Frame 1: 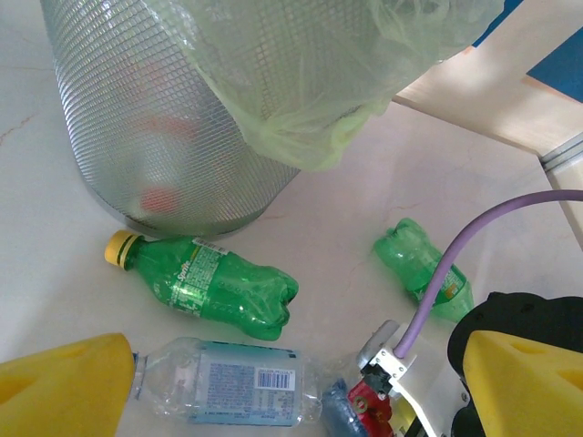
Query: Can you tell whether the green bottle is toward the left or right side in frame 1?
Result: Left
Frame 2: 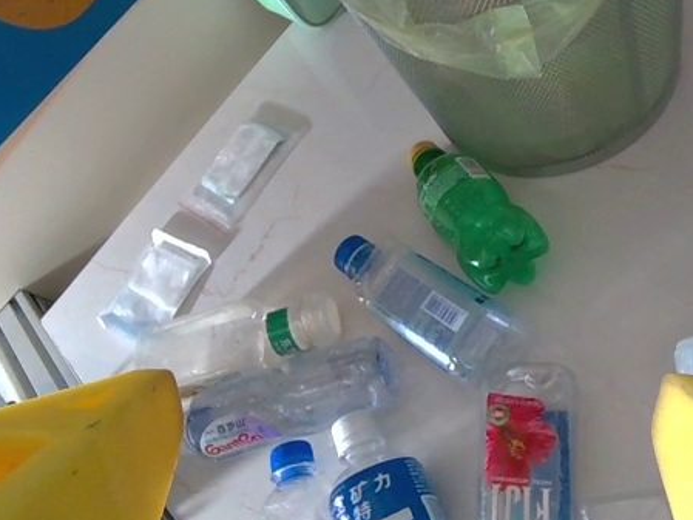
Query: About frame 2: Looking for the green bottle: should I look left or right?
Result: Right
